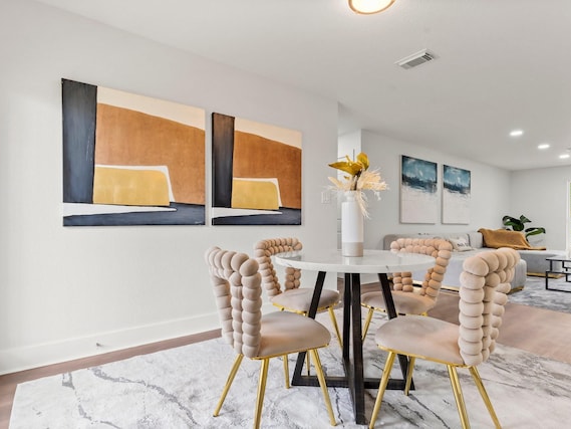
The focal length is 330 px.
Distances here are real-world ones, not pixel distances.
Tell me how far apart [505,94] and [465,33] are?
1537mm

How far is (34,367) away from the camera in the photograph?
6.86 ft

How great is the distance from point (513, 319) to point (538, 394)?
1.65 metres

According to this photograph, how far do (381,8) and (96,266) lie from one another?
255 centimetres

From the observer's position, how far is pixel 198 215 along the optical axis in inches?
109

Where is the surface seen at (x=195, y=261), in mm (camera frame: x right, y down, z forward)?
(-755, 395, 2764)

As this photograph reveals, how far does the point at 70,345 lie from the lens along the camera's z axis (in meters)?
2.21

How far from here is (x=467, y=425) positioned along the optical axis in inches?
48.5

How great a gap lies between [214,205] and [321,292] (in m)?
1.32

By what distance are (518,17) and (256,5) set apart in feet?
5.69

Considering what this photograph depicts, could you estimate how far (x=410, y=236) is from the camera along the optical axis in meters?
5.34

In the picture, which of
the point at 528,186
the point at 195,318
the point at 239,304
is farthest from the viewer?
the point at 528,186

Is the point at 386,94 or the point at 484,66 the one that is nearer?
the point at 484,66

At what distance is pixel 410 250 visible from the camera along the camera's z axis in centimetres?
223

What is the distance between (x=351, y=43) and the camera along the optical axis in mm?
2555

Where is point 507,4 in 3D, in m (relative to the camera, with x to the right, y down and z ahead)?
(1.39, -1.31, 2.04)

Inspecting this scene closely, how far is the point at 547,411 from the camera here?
1572mm

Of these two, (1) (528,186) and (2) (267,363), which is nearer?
(2) (267,363)

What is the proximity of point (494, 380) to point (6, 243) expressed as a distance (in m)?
3.03

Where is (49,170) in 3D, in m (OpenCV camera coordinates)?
(-1.54, -0.29, 2.17)

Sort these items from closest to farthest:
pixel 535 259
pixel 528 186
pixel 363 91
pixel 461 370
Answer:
pixel 461 370 → pixel 363 91 → pixel 535 259 → pixel 528 186

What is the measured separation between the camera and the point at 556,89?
3338 mm
